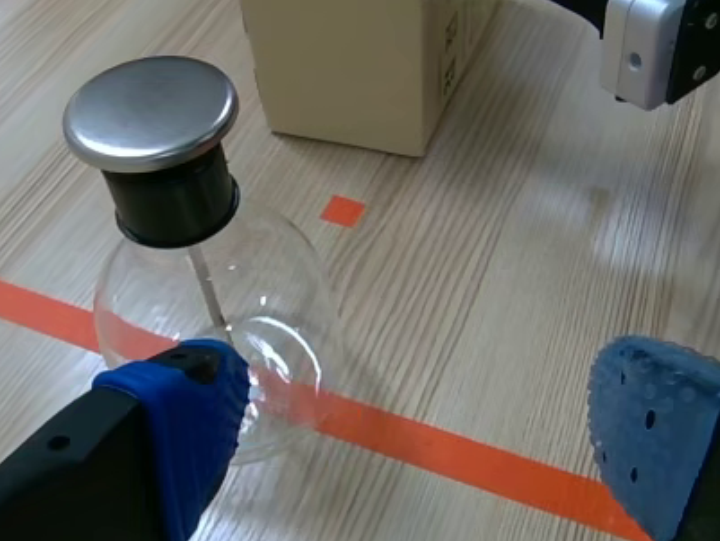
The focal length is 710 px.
Weighing the spot at pixel [182, 177] against the spot at pixel [385, 531] for camera distance, the nearer is the spot at pixel [182, 177].
For the spot at pixel [512, 482] versus the spot at pixel [52, 214], closer to the camera is the spot at pixel [512, 482].
The spot at pixel [316, 184] sits 400 millimeters from the camera.
Along the camera's viewing axis, the spot at pixel [474, 229] is 371 millimeters out.
The Euclidean distance from the spot at pixel [385, 531] to the spot at pixel [52, 214] measures 258 millimeters.
The scene depth at the spot at pixel [708, 53] is 259 millimeters.
Straight-line distance, the spot at pixel [316, 184] to the spot at pixel [182, 177]: 198 millimeters.
